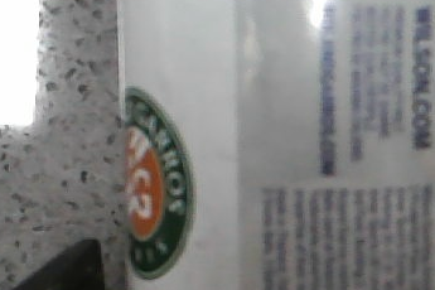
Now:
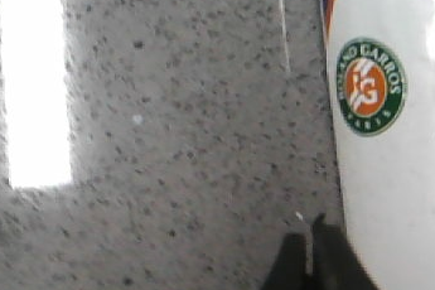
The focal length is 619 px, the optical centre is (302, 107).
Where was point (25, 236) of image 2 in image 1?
out of view
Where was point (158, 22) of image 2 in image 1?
out of view
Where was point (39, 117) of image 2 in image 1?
out of view
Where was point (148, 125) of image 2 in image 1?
out of view
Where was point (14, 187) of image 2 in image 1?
out of view
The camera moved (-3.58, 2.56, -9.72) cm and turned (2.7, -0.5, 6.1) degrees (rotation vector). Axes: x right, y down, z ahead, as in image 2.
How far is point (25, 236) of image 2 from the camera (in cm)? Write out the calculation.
In image 1: out of view, so can't triangulate
Depth by eye ≈ 21.9 cm
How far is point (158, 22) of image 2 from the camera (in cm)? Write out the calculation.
In image 1: out of view, so can't triangulate
Depth by eye ≈ 23.0 cm
